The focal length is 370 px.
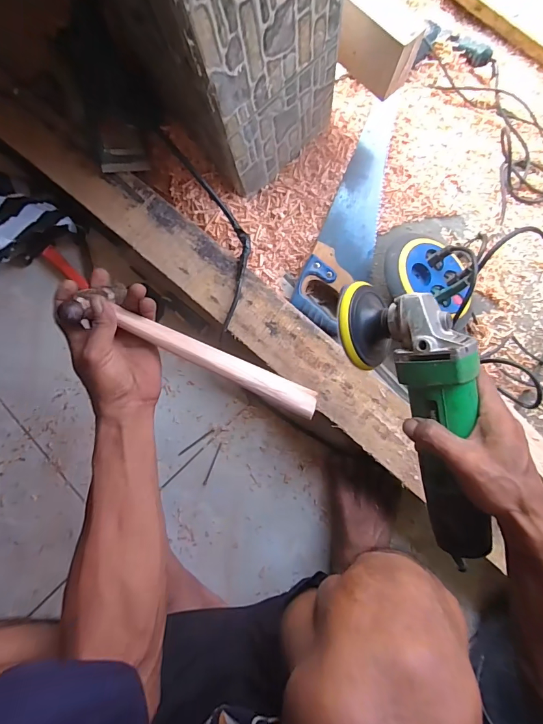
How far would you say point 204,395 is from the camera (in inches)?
25.12

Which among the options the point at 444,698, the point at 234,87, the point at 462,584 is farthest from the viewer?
the point at 462,584

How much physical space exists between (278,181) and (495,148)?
44.9 cm

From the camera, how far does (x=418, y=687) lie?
0.190m

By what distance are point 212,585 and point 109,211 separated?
605 mm

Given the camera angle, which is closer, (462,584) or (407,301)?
(407,301)

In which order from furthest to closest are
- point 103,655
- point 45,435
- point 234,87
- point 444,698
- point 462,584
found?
1. point 45,435
2. point 462,584
3. point 234,87
4. point 103,655
5. point 444,698

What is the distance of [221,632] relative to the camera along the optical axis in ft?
1.524

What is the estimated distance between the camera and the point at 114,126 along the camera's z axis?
1.760 ft

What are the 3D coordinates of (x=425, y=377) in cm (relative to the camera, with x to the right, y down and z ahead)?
(14.1, 1.2, 33.0)

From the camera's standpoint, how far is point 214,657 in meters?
0.453

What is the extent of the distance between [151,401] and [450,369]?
0.304 meters

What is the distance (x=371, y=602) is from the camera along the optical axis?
22.1 cm

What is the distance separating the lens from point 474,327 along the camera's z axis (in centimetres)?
59.6

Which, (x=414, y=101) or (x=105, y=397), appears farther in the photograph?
(x=414, y=101)

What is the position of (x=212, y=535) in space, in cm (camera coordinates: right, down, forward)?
(-9.2, 27.5, 62.8)

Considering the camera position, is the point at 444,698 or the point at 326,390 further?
the point at 326,390

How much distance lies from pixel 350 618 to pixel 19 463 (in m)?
0.635

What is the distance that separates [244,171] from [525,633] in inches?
24.78

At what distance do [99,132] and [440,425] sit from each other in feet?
1.955

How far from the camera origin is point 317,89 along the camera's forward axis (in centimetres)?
51.3

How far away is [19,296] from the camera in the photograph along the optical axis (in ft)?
2.158

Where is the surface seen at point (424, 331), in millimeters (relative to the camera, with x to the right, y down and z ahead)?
(142, -30, 331)
